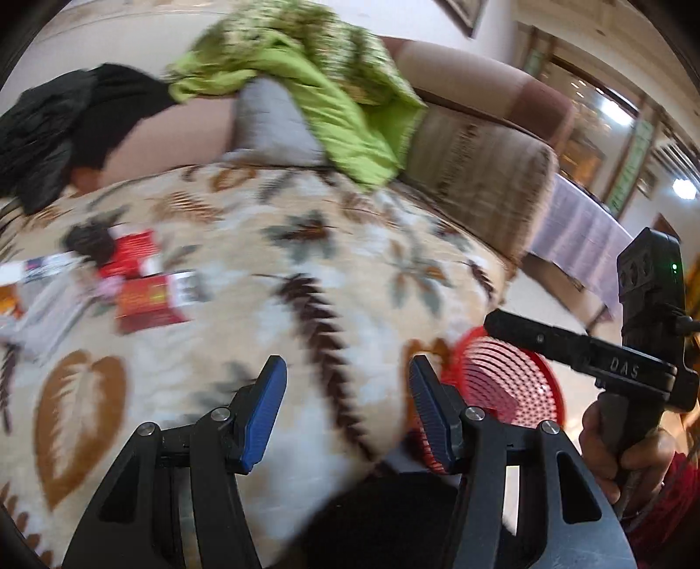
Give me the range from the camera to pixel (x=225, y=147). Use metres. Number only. 0.613
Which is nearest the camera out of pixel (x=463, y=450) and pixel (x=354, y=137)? pixel (x=463, y=450)
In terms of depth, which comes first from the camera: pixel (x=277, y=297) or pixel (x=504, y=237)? pixel (x=277, y=297)
